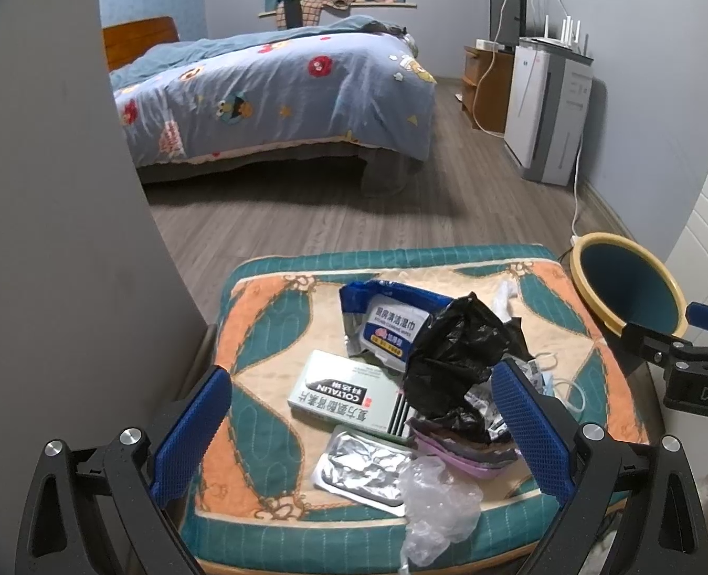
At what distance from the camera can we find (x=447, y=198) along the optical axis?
41.35 inches

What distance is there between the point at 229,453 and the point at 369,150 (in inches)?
35.60

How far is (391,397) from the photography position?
312 millimetres

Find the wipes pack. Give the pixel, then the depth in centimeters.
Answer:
[384, 323], 33.2 centimeters

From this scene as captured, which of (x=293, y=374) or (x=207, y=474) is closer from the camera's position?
(x=207, y=474)

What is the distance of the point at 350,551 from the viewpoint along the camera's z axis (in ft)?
0.70

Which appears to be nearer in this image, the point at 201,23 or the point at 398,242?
the point at 398,242

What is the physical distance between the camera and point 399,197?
1.06 metres

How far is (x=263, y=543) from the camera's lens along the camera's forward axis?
21.6 centimetres

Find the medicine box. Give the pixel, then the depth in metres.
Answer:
(347,396), 0.314 metres

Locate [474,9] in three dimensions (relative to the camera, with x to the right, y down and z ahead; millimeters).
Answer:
(1163, -2727, 2117)

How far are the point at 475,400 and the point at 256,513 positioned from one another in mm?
227

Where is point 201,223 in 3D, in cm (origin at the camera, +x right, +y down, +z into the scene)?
(-52.6, -21.6, 100.7)

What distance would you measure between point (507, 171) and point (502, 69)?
69.3 cm

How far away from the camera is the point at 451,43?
8.065ft

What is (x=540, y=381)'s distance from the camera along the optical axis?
252 mm

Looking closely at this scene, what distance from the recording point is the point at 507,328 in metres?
0.26

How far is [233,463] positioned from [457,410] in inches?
8.80

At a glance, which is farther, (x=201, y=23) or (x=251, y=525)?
(x=201, y=23)

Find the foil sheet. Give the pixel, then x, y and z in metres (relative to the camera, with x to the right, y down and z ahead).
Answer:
(363, 465), at (0.008, 0.167, 0.271)
